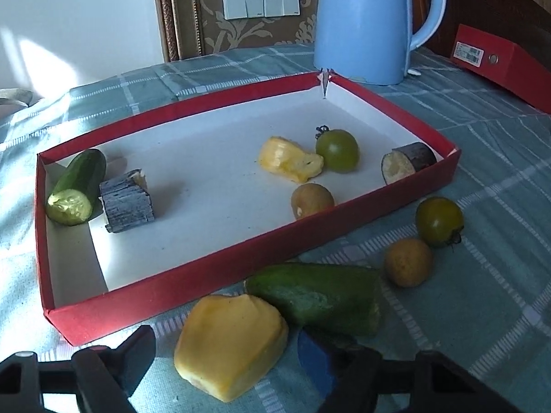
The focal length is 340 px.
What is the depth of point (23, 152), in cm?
33.8
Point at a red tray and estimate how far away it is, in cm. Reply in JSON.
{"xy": [156, 293], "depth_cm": 16.4}
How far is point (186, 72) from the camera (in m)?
0.479
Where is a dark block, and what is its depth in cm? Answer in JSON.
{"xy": [127, 201], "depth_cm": 20.5}
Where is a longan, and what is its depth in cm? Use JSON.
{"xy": [312, 200], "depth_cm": 20.3}
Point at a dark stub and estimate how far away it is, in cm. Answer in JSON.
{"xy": [409, 162], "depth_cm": 21.3}
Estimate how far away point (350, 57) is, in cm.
41.3
